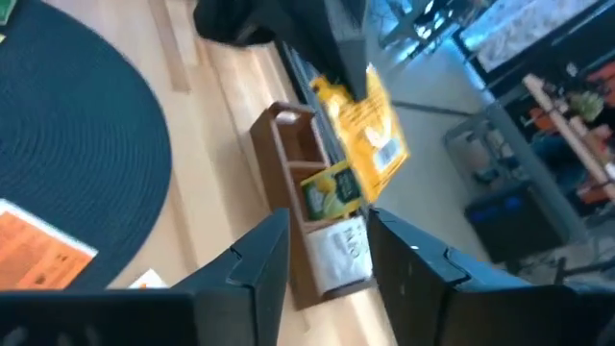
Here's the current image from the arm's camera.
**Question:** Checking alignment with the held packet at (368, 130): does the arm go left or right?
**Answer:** right

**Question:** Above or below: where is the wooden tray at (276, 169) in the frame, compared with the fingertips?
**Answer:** above

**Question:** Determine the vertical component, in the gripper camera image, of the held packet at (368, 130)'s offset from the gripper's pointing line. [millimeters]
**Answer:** up: 14

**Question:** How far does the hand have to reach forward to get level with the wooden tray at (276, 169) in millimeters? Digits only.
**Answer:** 261

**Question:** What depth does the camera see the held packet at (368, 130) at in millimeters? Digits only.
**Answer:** 181

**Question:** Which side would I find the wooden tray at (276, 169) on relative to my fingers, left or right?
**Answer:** left

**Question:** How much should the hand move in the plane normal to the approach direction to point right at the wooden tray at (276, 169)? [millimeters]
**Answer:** left: 46, down: 76

